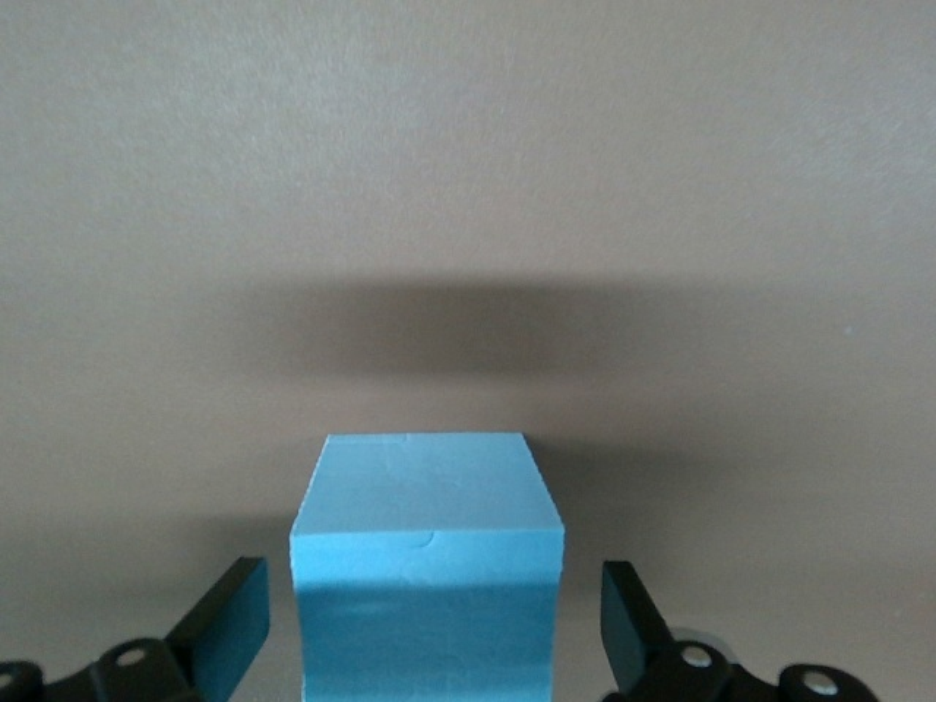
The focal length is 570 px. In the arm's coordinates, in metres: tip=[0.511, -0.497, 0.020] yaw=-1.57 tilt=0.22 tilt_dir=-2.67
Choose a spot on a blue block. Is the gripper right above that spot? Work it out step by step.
Blue block: pixel (426, 563)
Where the gripper would land: (437, 571)
Offset right in the picture ≈ -0.003 m
Offset up in the picture ≈ 0.026 m
Picture right, in the arm's axes = (cos(yaw), sin(yaw)) = (cos(-1.57), sin(-1.57)) = (0.001, -1.000)
Picture up, in the arm's axes = (-sin(yaw), cos(yaw)) = (1.000, 0.001)
Move = offset right × picture right + offset up × picture up = -0.003 × (0.001, -1.000) + 0.026 × (1.000, 0.001) = (0.026, 0.003) m
Goal = tip + move = (0.511, -0.497) + (0.026, 0.003) = (0.537, -0.494) m
Distance to move = √(0.026² + 0.003²) = 0.026 m
Lined up (within 0.02 m)? 0.026 ≥ 0.02, so no
